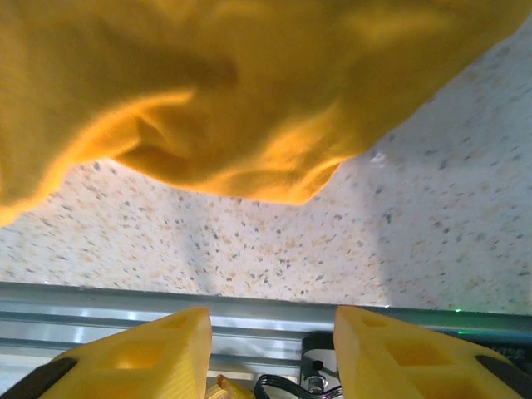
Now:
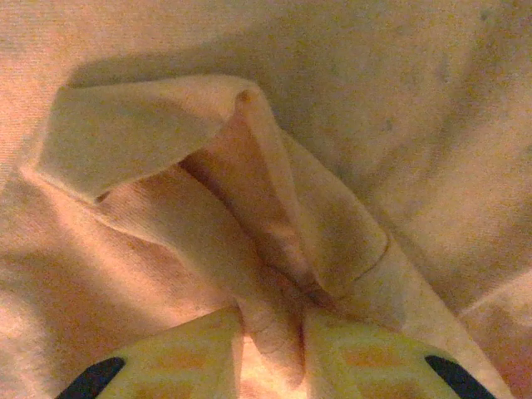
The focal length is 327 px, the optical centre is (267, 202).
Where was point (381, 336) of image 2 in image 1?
on the gripper
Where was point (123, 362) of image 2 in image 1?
on the gripper
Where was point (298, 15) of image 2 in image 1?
out of view
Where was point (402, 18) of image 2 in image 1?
out of view
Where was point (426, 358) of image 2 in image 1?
on the gripper
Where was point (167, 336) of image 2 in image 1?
on the gripper
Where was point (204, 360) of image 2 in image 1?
on the gripper
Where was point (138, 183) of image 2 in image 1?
out of view
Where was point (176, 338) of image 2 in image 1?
on the gripper
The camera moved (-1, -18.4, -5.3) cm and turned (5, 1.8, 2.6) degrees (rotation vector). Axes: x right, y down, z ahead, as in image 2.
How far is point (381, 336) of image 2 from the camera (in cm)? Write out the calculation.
Same point in image 1: it moves with the camera, so can't triangulate
Estimated depth ≈ 7.1 cm
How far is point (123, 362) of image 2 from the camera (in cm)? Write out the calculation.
Same point in image 1: it moves with the camera, so can't triangulate
Estimated depth ≈ 6.2 cm
